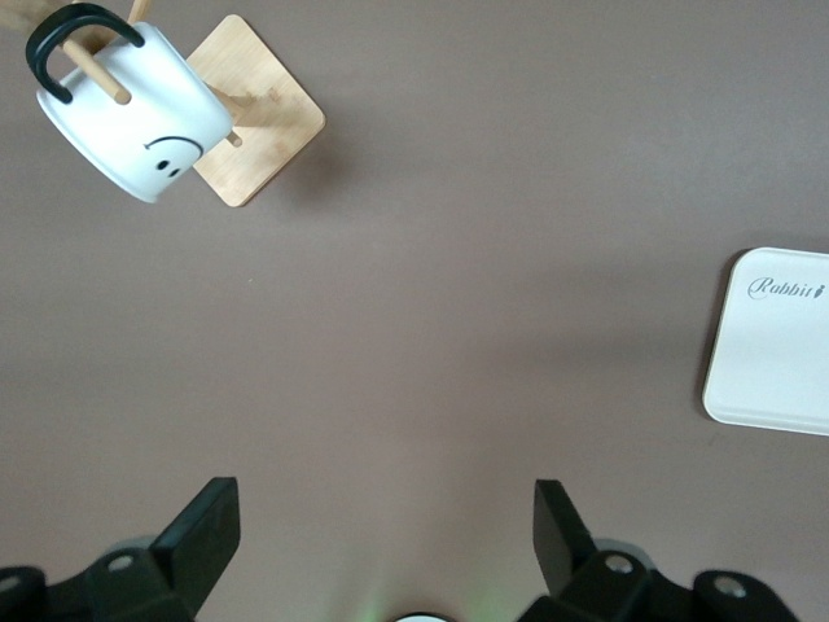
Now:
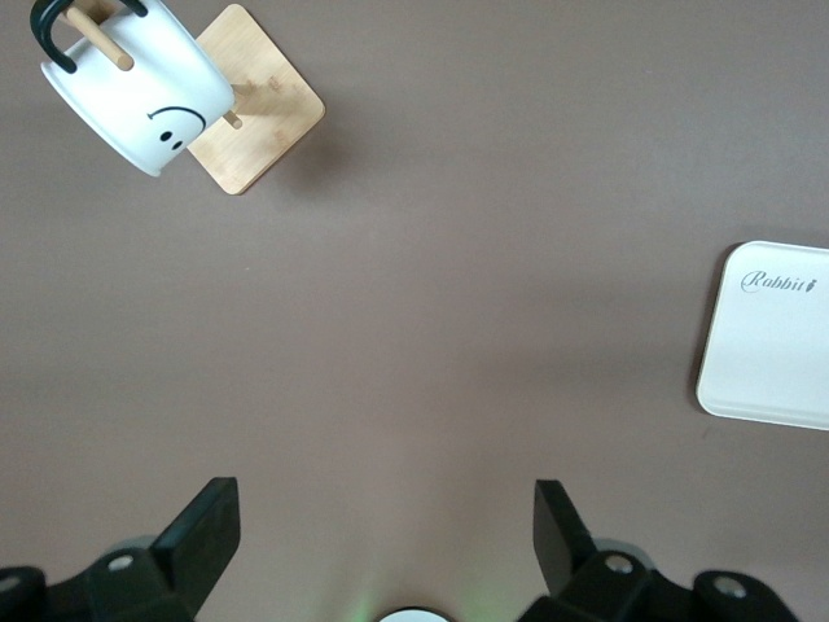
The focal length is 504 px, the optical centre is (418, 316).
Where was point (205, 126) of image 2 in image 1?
[202, 153]
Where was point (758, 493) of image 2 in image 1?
[765, 499]
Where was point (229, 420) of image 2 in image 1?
[235, 430]
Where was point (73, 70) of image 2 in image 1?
[68, 100]
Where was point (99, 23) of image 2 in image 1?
[94, 53]
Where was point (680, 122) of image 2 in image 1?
[686, 127]
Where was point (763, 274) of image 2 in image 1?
[770, 280]
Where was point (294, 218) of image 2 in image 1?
[296, 229]
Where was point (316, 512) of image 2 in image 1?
[323, 520]
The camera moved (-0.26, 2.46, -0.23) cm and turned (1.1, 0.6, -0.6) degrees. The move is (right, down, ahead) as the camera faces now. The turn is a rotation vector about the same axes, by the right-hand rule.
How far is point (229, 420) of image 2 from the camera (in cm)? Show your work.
Same point in image 1: (235, 430)
Lens distortion: small
With the camera's turn undone = (235, 430) rotated by (-1.1, -0.6, 0.6) degrees = (227, 439)
Disparity in y = 439 - 420 = 19 px
Pixels from centre = 439 - 316 = 123 px
Depth = (focal length · move down - pixels from centre · move ahead) / disparity = (504 · 2.46 - 123 · (-0.23)) / 19 = (1239.84 - (-28.29)) / 19 = 1268.13 / 19 = 66.7 cm
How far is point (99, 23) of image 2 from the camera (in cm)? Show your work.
Same point in image 1: (94, 53)
Lens distortion: small
With the camera's turn undone = (94, 53) rotated by (-1.1, -0.6, 0.6) degrees = (92, 60)
Disparity in y = 60 - 23 = 37 px
Pixels from centre = 60 - 316 = -256 px
Depth = (focal length · move down - pixels from centre · move ahead) / disparity = (504 · 2.46 - (-256) · (-0.23)) / 37 = (1239.84 - 58.88) / 37 = 1180.96 / 37 = 31.9 cm
